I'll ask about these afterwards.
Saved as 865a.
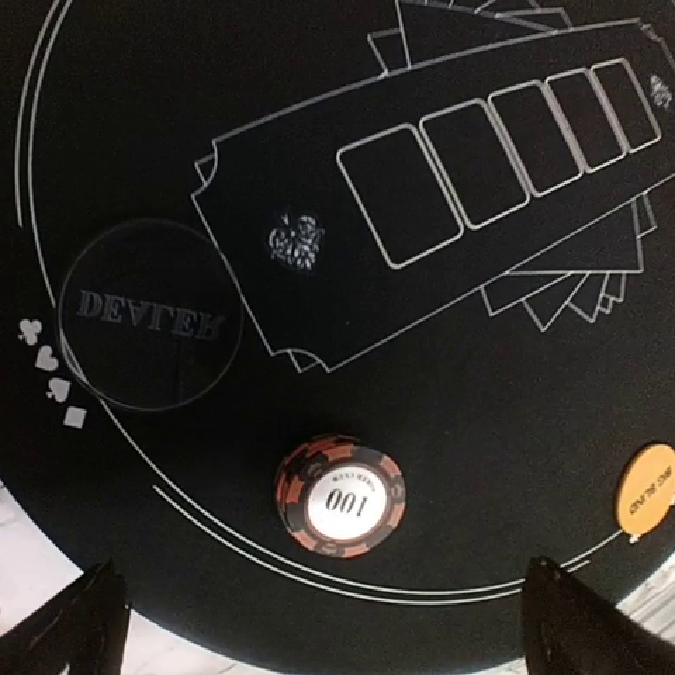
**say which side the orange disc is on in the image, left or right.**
right

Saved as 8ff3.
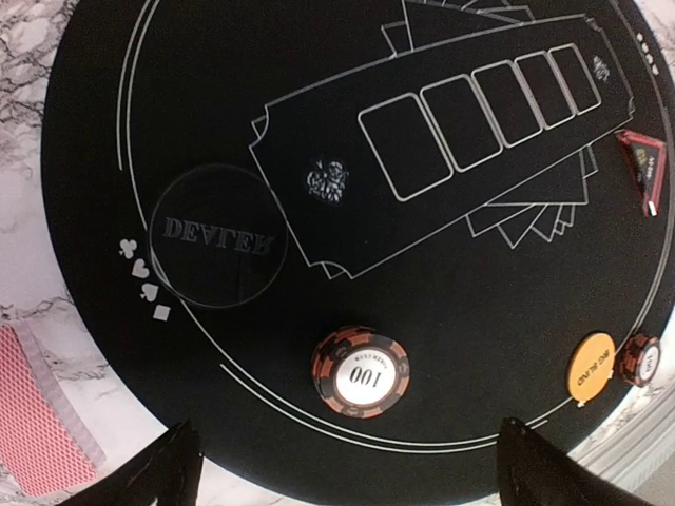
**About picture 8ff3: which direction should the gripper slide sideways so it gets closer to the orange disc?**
right

